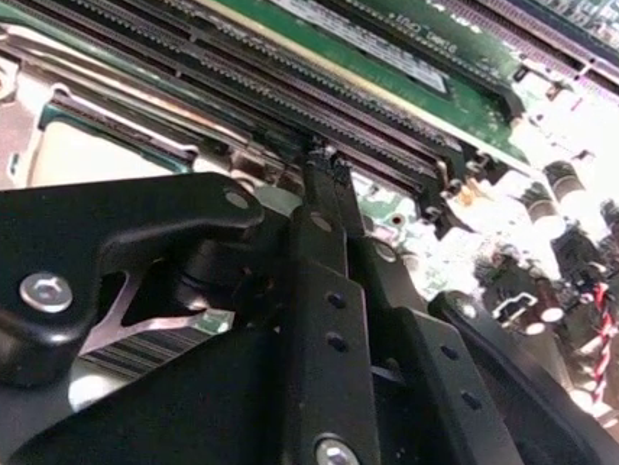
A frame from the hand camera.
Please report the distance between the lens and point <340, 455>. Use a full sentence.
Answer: Point <340, 455> sits 65 millimeters from the camera.
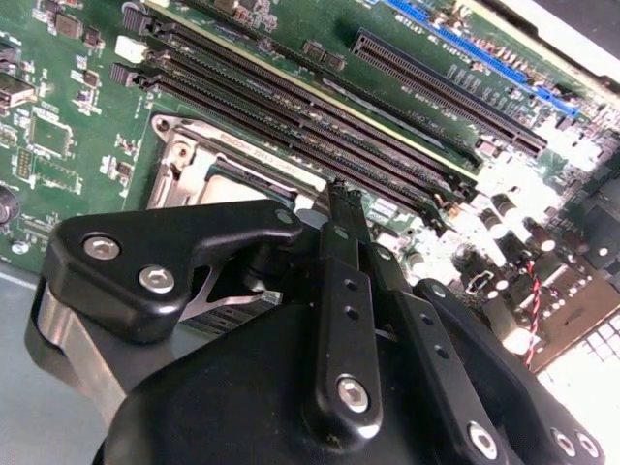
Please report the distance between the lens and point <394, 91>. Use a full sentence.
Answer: Point <394, 91> sits 156 millimeters from the camera.
